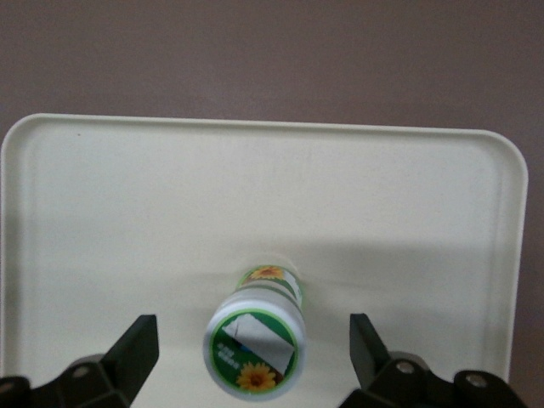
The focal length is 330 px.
deeper of the green gum located at (256, 348) and point (167, 373) = point (167, 373)
deeper of point (276, 321) and the cream tray located at (103, 213) = the cream tray located at (103, 213)
deeper of point (423, 392) and point (431, 234) = point (431, 234)
range point (57, 164) to point (276, 321) = 8.5 inches
